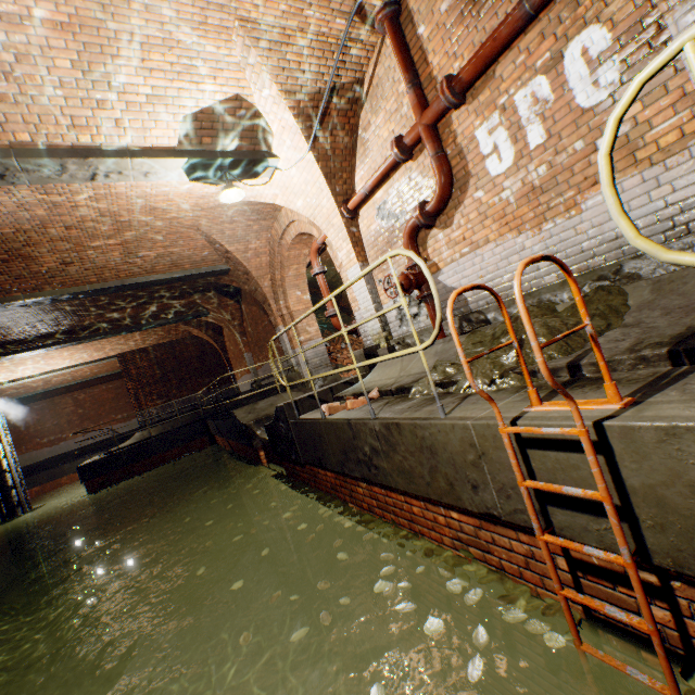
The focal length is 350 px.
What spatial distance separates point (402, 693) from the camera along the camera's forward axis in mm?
4879

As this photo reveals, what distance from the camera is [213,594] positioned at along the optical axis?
430 inches

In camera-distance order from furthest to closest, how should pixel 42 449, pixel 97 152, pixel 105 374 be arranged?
1. pixel 42 449
2. pixel 105 374
3. pixel 97 152

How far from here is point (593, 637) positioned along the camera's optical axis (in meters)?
2.04

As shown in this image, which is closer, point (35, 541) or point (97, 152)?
point (97, 152)

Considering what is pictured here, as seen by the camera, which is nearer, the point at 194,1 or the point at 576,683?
the point at 576,683

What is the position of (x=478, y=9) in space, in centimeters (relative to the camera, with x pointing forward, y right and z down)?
(374, 141, -364)

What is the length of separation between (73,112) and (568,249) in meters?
5.96

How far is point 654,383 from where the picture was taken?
73.3 inches

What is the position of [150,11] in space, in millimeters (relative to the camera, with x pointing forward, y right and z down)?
(3643, -2066, -3523)

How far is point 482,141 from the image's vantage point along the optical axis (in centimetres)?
409

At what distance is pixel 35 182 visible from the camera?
4.75 metres

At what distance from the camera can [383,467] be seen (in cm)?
344

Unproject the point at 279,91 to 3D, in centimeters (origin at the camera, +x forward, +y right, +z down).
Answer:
(490, -96, -361)

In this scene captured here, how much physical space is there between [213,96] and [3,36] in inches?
81.7

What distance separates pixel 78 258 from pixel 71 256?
0.16 metres

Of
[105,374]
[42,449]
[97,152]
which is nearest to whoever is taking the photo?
[97,152]

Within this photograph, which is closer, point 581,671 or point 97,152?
point 581,671

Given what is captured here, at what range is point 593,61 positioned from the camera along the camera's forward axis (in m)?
3.07

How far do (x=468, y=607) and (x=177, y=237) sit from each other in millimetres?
8958

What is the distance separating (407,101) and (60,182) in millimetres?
5008

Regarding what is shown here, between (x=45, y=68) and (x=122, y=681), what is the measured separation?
1295 cm

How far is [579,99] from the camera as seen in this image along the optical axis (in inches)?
127
